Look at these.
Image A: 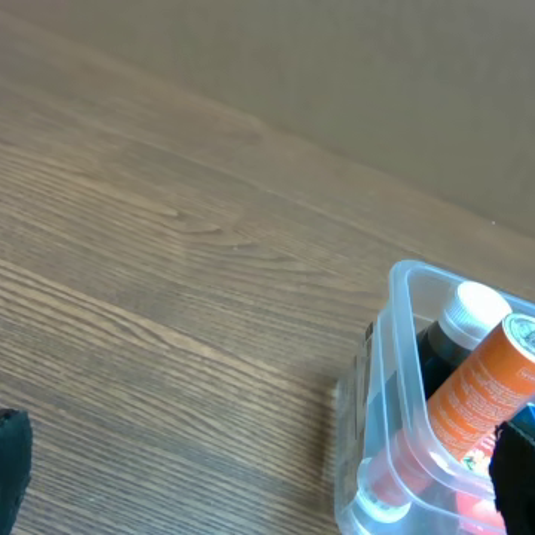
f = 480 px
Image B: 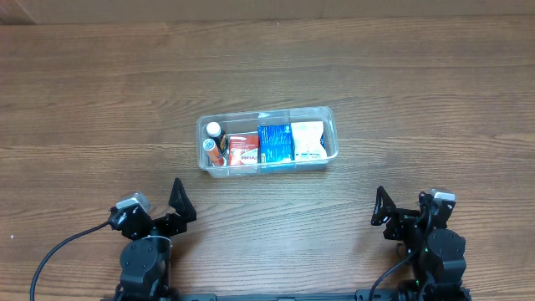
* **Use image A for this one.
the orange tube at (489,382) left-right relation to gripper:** Right
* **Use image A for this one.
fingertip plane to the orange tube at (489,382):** 7.5 cm
